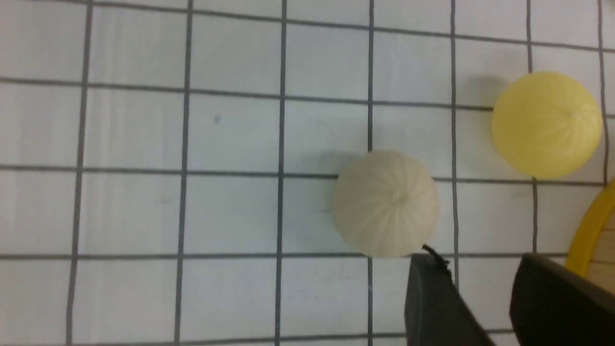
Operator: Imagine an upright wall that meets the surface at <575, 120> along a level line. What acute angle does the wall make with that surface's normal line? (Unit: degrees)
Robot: 6°
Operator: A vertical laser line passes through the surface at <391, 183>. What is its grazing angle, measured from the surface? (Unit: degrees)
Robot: 67°
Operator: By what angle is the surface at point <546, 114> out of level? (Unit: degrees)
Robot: 27°
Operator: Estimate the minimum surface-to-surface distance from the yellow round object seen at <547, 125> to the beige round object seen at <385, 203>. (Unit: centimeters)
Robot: 4.7 cm
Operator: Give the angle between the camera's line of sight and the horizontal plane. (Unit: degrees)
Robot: 79°
